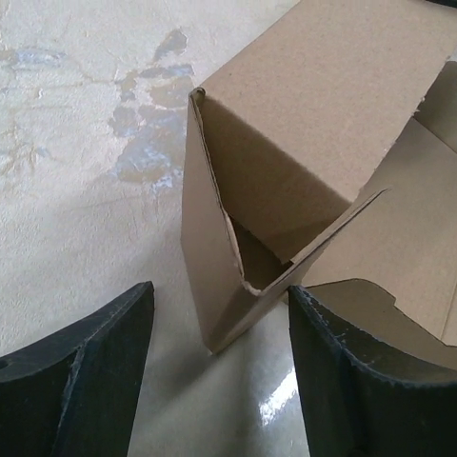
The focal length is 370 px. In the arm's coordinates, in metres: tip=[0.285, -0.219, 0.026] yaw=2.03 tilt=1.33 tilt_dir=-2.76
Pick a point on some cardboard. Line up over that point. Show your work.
Cardboard: at (295, 123)
Going straight down, the gripper lands at: (210, 305)
Gap right in the picture ≈ 0.001 m
Gap up in the picture ≈ 0.022 m
Picture right, in the arm's axes = (cos(yaw), sin(yaw)) = (cos(2.03), sin(2.03)) = (-0.443, 0.896)
Picture up, in the arm's axes = (-sin(yaw), cos(yaw)) = (-0.896, -0.443)
Move = gap right × picture right + gap up × picture up = 0.001 × (-0.443, 0.896) + 0.022 × (-0.896, -0.443) = (-0.020, -0.009) m
Goal = tip + move = (0.285, -0.219) + (-0.020, -0.009) = (0.265, -0.228) m
Length of the move = √((-0.020)² + (-0.009)²) = 0.022 m
Already lined up (within 0.02 m)? 0.022 ≥ 0.02, so no
